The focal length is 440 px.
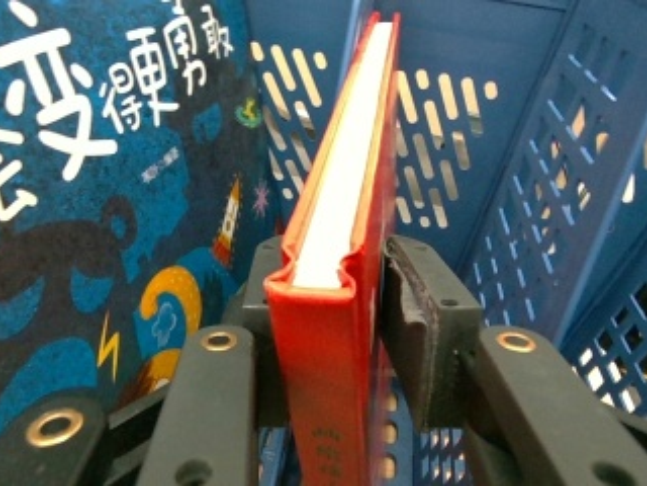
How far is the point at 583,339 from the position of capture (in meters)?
0.274

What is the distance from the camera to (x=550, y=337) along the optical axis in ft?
0.480

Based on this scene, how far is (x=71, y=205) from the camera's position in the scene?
4.42 inches

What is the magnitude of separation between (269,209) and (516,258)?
13.0 centimetres

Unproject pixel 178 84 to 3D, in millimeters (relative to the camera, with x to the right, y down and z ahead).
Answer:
(-52, -57, 155)

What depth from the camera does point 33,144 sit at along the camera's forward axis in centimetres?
10.0

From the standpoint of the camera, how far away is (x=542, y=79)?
0.198 m

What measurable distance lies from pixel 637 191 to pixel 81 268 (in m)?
0.250

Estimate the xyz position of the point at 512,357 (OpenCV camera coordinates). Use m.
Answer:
(0.028, 0.017, 0.066)

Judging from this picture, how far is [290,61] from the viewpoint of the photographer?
216mm

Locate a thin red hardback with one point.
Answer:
(340, 203)

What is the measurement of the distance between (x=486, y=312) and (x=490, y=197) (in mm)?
63

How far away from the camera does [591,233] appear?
13.6 centimetres

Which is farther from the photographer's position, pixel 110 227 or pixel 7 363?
pixel 110 227

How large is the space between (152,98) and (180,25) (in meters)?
0.033

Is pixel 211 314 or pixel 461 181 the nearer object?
pixel 211 314

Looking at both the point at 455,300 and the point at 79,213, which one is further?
the point at 79,213

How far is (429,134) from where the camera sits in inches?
8.93

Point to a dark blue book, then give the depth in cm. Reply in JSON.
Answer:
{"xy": [27, 183], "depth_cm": 9.9}
